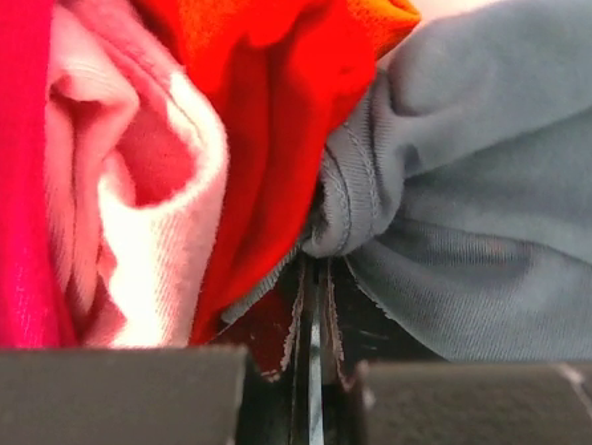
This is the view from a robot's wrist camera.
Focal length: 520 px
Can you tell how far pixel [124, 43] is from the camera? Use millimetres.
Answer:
108 mm, roughly.
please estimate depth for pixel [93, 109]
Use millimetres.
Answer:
Estimated at 106 mm.
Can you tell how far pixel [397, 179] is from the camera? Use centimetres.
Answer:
It's roughly 12.0 cm from the lens.
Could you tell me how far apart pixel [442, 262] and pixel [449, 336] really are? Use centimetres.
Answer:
1.8 cm
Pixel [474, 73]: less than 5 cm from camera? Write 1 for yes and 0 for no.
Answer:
0
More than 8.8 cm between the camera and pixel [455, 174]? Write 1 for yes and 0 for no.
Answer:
1
